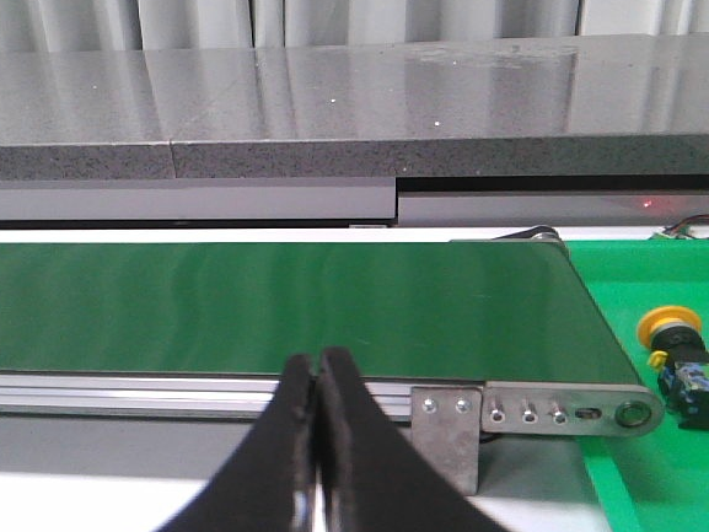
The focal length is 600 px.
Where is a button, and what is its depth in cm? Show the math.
Pixel: (673, 348)
Edges: (663, 307), (695, 428)
Size in pixels = sqrt((695 - 663)^2 + (428 - 307)^2) = 125 px
True size ≈ 8.2 cm
Distance from the camera = focal length * true size / size in pixels = 600 * 8.2 / 125 = 39.4 cm
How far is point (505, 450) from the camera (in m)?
0.348
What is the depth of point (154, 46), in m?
1.211
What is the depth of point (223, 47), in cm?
118.8
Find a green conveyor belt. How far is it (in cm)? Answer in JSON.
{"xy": [242, 304], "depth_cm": 37.0}
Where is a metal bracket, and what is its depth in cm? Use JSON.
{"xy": [450, 425], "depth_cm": 30.2}
